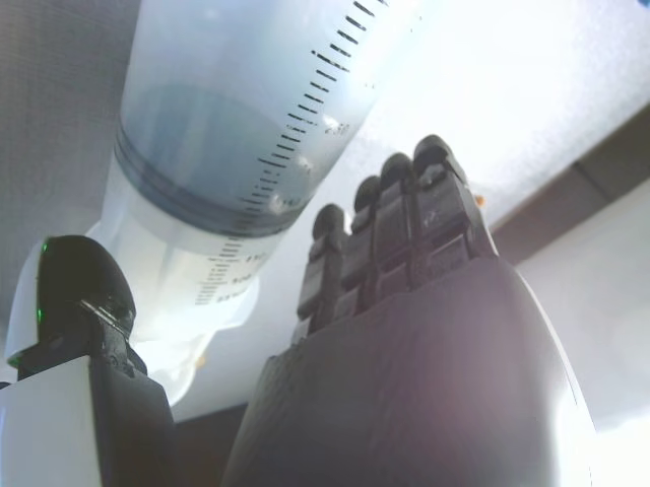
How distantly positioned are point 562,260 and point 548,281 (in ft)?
0.119

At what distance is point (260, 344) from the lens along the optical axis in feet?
1.392

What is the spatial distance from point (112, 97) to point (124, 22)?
1.16 inches

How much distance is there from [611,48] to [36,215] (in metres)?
0.360

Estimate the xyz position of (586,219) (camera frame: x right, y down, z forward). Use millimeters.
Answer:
(326, -54, 454)

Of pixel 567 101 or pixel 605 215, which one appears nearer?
pixel 567 101

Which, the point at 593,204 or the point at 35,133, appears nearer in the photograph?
the point at 35,133

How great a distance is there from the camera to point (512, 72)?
0.677 ft

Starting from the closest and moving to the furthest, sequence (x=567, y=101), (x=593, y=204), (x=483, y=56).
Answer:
(x=483, y=56)
(x=567, y=101)
(x=593, y=204)

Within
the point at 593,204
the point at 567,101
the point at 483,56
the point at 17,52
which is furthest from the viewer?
the point at 593,204

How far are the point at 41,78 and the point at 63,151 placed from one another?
32mm

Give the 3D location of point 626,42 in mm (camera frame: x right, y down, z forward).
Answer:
(194, -152, 226)

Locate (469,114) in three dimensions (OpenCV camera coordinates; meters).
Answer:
(0.081, -0.096, 0.222)

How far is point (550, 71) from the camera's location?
0.221m

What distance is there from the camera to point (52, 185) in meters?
0.147

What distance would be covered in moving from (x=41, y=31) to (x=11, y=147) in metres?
0.050

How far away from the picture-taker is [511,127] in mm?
254

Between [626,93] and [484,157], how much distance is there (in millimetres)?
142

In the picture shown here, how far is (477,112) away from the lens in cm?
22.4

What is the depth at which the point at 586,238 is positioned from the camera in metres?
0.456

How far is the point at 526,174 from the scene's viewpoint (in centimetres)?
33.1

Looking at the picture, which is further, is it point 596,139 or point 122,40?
point 596,139

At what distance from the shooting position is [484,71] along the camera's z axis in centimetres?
19.7
